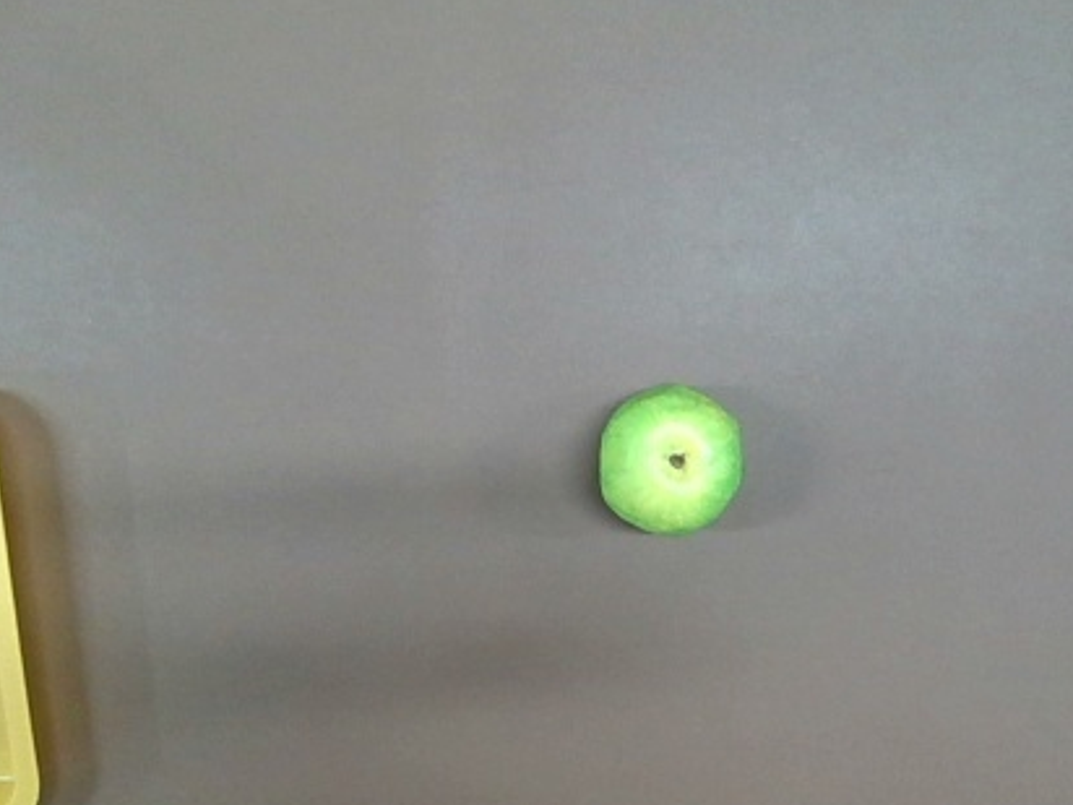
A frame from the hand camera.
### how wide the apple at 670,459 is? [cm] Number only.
7

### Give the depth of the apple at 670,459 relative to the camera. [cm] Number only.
51

